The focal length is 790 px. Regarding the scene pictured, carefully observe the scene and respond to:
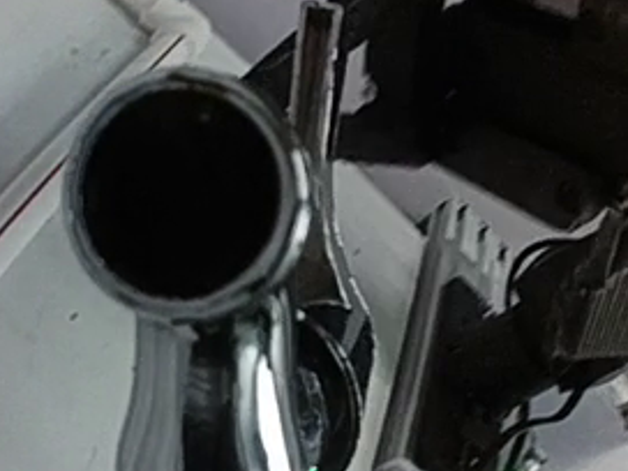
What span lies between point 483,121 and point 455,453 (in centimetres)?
31.9

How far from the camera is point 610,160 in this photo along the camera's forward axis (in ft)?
0.627

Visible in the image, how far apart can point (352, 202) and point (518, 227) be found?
191 mm

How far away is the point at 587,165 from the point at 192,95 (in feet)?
0.516

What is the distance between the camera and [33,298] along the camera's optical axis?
1.147ft

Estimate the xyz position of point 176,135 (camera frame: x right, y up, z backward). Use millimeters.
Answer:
(-11, 8, -63)

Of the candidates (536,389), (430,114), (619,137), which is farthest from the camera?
(536,389)

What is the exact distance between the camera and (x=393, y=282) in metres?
0.586

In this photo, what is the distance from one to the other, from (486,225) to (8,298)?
0.483m

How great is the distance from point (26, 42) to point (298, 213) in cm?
43.7

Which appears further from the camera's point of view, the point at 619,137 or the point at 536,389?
the point at 536,389

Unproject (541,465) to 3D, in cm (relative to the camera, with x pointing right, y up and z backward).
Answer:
(16.9, -16.5, -54.3)

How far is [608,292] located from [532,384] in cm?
41.1

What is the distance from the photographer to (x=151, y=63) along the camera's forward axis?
493 mm

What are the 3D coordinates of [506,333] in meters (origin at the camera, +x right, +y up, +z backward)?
(0.128, -0.064, -0.509)

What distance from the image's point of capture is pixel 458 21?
21.1 centimetres

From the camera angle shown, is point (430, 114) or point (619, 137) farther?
point (430, 114)

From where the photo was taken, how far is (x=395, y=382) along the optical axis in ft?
1.689

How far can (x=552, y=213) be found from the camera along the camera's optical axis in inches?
7.91

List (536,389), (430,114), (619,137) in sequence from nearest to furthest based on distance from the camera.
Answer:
(619,137) → (430,114) → (536,389)

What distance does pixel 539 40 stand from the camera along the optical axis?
0.644 ft

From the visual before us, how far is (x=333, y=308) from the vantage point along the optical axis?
0.338 feet
